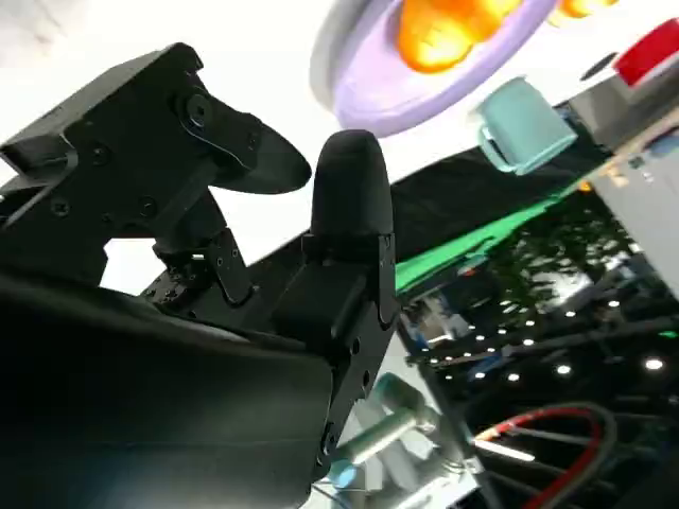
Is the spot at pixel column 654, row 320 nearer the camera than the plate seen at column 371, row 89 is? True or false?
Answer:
false
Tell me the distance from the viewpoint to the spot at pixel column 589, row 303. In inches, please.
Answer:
158.7 inches
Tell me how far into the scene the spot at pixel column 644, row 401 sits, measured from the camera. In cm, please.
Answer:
354.7 centimeters
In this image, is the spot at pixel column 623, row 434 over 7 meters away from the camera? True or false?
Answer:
false
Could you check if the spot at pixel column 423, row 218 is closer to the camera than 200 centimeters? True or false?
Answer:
true
